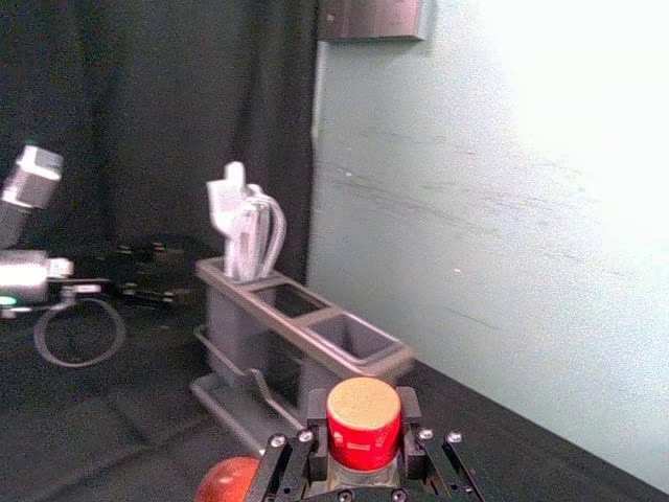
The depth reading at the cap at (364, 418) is thirteen centimetres.
